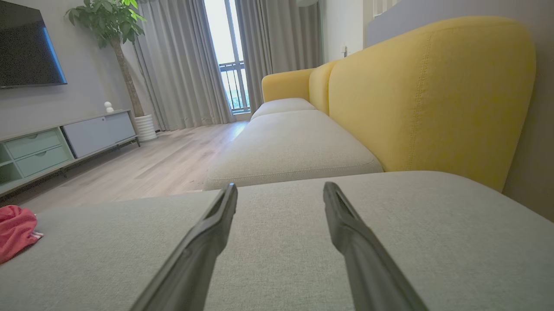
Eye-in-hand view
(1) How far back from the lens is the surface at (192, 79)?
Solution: 348.3 cm
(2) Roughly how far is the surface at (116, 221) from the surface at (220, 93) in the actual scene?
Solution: 352.5 cm
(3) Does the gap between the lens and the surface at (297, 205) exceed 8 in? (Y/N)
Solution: Y
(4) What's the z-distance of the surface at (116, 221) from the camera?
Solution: 39.0 cm
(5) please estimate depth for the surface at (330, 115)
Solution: 151.1 cm
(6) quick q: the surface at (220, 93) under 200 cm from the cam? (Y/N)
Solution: N
